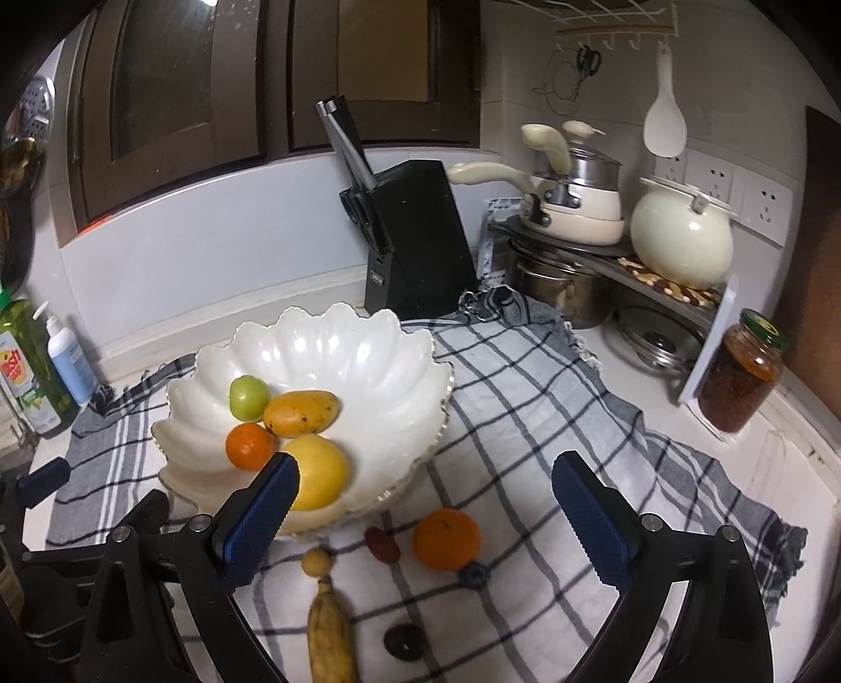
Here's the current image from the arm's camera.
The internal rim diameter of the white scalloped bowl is 27.2 centimeters.
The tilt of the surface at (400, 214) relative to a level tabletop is 89 deg.
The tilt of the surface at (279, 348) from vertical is 42 deg.
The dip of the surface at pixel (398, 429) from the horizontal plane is 26 deg.
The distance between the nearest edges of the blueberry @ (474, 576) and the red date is 4.4 centimeters.
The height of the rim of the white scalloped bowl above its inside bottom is 6.2 centimeters.
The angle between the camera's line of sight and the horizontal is 33 deg.
